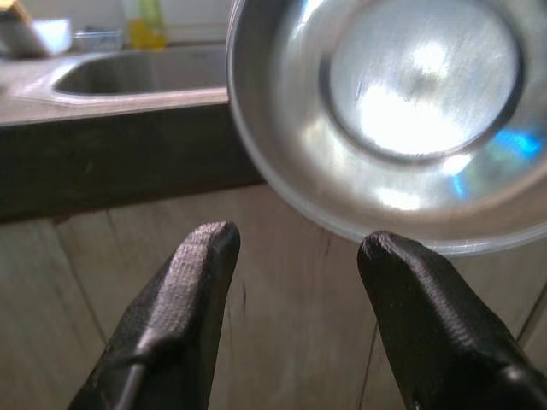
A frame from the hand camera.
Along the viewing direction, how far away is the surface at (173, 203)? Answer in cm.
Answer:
Maybe 35.3 cm.
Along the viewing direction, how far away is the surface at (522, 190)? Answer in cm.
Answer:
Maybe 15.8 cm.
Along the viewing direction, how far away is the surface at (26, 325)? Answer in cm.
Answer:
Maybe 38.7 cm.
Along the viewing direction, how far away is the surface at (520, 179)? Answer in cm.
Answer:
Maybe 16.0 cm.
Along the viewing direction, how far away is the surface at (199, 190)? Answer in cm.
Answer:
Maybe 34.6 cm.
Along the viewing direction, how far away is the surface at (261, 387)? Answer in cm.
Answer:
Maybe 57.9 cm.
